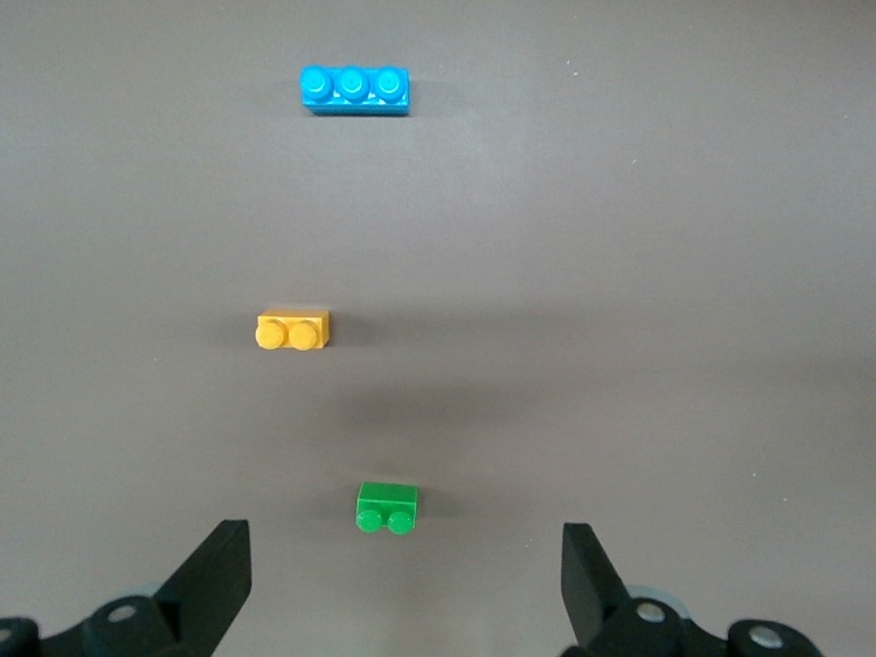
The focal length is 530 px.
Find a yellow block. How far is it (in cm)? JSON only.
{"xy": [284, 329], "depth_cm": 50.3}
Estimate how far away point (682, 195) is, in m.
0.535
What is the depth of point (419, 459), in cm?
59.1
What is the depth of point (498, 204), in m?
0.532
